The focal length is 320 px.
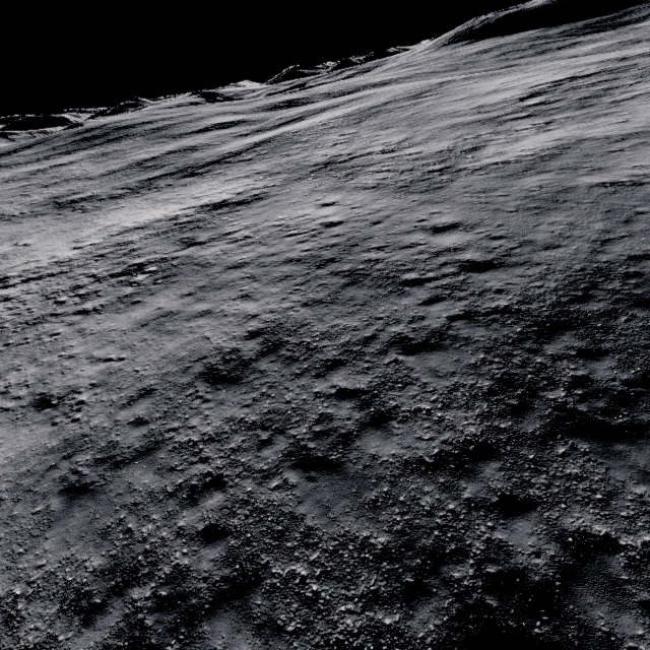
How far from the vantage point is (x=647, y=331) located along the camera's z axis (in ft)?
25.0

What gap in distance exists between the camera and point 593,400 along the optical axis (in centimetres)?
685

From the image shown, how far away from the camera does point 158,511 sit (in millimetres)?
7137

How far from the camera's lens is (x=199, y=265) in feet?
54.0

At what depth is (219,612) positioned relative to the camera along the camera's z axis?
5652 mm

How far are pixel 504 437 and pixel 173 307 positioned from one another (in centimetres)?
1259

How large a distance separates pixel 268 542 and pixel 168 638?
2.08m

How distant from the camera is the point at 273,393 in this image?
890 centimetres

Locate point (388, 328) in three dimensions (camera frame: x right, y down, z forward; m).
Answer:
(1.91, 0.11, 9.78)

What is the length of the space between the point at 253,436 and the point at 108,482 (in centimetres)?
364

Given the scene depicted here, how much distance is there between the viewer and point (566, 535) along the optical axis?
5434 mm

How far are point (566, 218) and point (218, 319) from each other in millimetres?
13006

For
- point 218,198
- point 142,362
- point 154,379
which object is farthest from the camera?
point 218,198

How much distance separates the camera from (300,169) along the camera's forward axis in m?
27.0

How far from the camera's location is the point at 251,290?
43.4ft

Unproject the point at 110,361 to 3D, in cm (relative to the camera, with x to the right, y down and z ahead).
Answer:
(-765, 128, 1158)

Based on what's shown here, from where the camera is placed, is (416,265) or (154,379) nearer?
(154,379)

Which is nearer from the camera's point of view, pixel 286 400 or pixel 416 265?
pixel 286 400

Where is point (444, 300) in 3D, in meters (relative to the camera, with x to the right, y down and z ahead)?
(3.71, -0.77, 10.11)

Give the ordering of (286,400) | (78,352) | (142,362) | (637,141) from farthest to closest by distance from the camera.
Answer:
(637,141) > (78,352) > (142,362) > (286,400)

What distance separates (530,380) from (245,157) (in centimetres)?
3725

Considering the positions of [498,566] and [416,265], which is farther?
[416,265]

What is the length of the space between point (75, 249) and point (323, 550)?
26785mm
